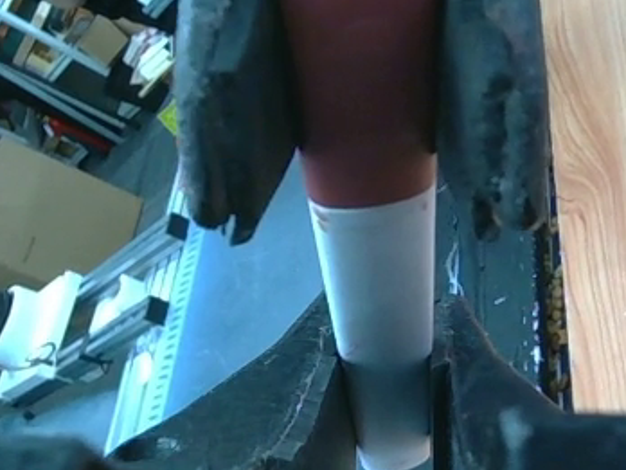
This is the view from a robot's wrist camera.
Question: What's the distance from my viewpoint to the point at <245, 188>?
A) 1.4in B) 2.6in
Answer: B)

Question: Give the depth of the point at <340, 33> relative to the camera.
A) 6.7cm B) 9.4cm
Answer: A)

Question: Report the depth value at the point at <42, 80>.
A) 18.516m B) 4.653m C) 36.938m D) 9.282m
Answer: B)

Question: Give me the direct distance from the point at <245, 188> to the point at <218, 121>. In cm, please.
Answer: 0.6cm

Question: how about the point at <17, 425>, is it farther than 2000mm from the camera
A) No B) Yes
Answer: A)

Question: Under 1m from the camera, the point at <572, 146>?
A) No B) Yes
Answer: B)

